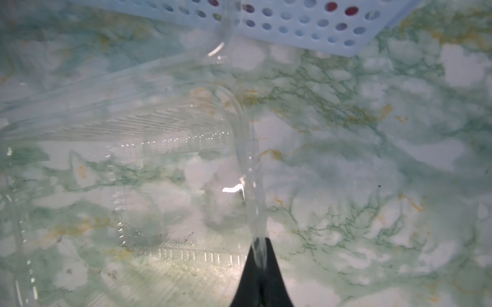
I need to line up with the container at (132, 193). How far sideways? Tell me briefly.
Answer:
Close to 12.0 centimeters to the left.
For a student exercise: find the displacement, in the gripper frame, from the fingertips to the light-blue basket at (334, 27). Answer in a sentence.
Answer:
I'd say 6.2 centimeters to the right, 10.9 centimeters up and 10.3 centimeters forward.
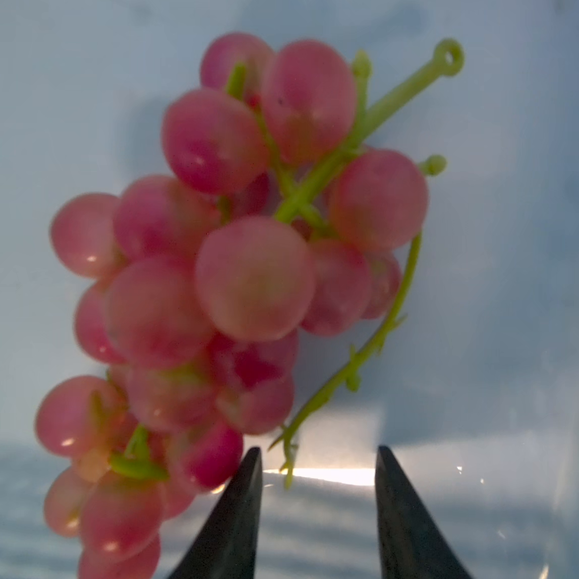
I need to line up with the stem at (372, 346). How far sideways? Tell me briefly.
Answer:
Close to 1.8 centimeters to the right.
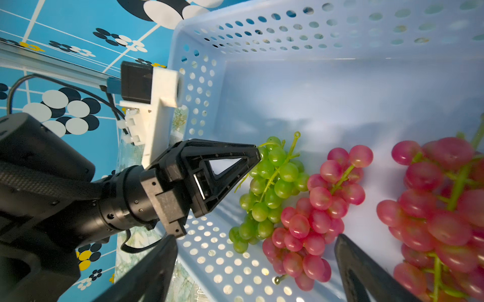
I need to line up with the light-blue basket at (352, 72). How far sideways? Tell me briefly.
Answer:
Close to 9.6 centimeters to the right.
